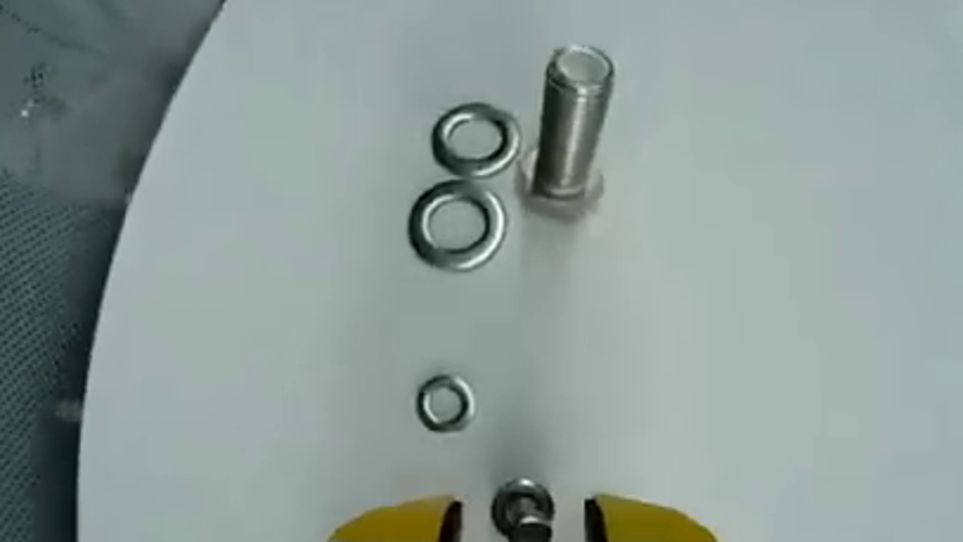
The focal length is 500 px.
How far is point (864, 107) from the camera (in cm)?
21.7
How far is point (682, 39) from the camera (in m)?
0.227
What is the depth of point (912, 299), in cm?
17.9
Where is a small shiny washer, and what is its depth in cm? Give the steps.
Position in the image: (467, 166)
Edges: (434, 139), (519, 139)
Apparent span = 519 - 434 = 85 px
Real span ≈ 3.5 cm
Depth = focal length * real span / apparent span = 500 * 3.5 / 85 = 20.6 cm
